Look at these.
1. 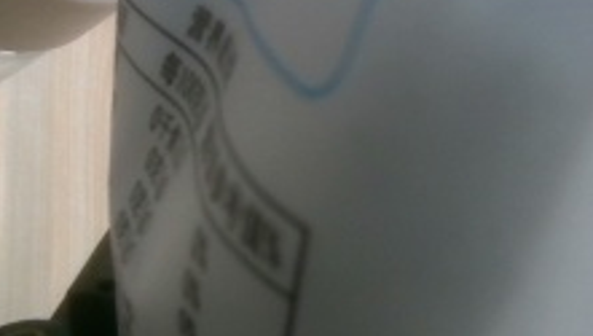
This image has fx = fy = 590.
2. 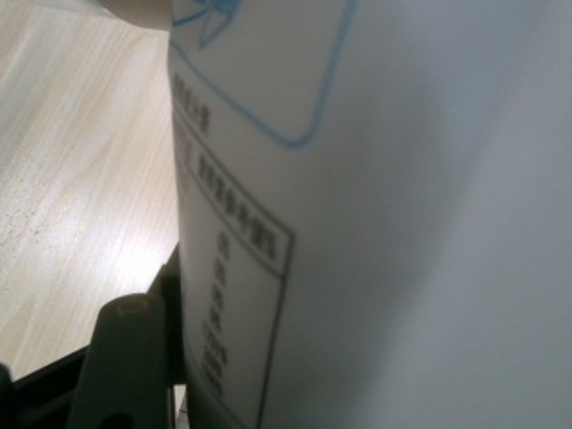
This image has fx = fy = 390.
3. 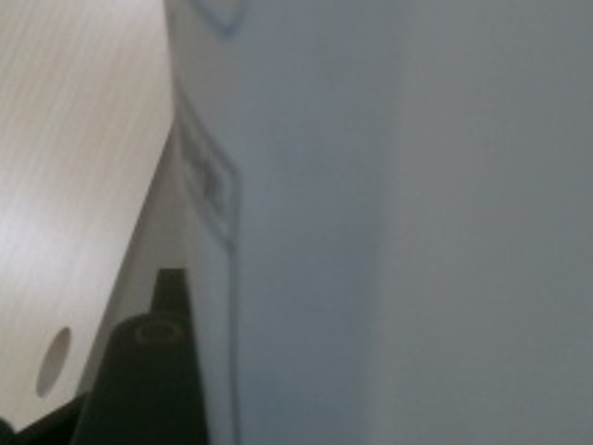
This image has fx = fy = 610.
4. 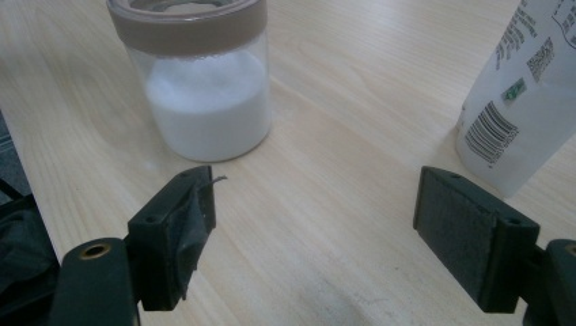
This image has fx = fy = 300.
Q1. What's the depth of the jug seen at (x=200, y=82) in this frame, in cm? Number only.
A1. 15.4

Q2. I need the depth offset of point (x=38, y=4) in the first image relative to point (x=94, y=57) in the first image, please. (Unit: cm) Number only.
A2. -15.7

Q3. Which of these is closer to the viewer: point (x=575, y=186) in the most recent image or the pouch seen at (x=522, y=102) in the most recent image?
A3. pouch seen at (x=522, y=102) in the most recent image

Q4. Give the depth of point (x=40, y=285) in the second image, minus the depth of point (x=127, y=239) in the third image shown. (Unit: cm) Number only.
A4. -31.5

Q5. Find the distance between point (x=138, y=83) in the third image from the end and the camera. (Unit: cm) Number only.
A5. 21.1

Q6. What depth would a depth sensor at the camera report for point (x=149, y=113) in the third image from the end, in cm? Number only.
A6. 22.9

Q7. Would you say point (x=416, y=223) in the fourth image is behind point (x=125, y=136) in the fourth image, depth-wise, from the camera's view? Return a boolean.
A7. False

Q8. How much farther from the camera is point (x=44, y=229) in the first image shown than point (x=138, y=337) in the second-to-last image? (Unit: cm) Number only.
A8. 9.9

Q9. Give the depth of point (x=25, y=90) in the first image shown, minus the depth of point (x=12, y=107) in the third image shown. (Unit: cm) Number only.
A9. -5.2

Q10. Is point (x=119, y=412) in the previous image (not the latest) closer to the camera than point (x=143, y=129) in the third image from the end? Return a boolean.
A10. True

